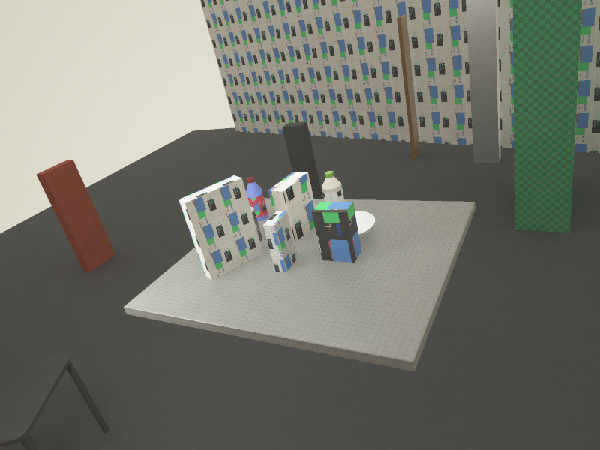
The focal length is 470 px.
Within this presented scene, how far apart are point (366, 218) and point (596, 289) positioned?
1.553 meters

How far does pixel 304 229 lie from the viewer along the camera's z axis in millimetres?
1577

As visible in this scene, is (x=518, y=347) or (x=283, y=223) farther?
(x=518, y=347)

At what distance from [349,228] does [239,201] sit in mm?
354

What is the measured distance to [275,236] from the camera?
4.427 feet

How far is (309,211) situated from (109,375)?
5.576 feet

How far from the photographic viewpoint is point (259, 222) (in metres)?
1.759

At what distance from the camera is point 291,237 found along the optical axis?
1424 millimetres

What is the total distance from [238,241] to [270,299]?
0.854 feet

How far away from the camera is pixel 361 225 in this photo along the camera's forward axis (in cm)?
155.3

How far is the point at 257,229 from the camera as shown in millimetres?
1589

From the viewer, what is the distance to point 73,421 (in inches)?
91.04

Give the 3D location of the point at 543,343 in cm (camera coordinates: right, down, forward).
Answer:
(110.5, 53.6, 212.7)

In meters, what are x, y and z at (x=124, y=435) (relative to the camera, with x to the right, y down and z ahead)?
(-0.813, 0.973, 2.166)

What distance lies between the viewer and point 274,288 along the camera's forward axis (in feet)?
4.398

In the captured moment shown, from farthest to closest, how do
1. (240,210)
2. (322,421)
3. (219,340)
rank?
(219,340)
(322,421)
(240,210)

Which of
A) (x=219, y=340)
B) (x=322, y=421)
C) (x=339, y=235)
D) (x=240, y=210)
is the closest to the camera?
(x=339, y=235)

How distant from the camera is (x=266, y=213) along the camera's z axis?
1.770 meters

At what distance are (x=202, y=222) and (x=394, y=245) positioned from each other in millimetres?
578

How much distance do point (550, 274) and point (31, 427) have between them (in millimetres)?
2524

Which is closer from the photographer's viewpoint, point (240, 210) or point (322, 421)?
point (240, 210)

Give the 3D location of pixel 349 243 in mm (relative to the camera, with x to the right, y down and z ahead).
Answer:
(141, 53, 1345)

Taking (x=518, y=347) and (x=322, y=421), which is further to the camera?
(x=518, y=347)
